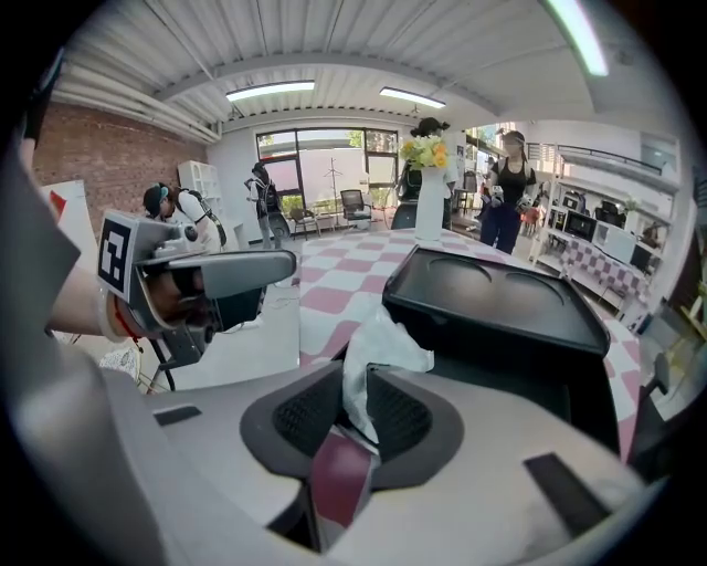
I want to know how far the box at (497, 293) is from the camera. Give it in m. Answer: 0.148 metres
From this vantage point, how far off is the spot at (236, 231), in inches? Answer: 134.2 inches
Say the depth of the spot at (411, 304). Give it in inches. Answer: 5.9 inches
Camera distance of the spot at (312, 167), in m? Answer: 3.654 metres
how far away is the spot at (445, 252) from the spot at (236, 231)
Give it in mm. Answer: 4440 millimetres
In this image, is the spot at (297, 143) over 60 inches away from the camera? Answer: yes
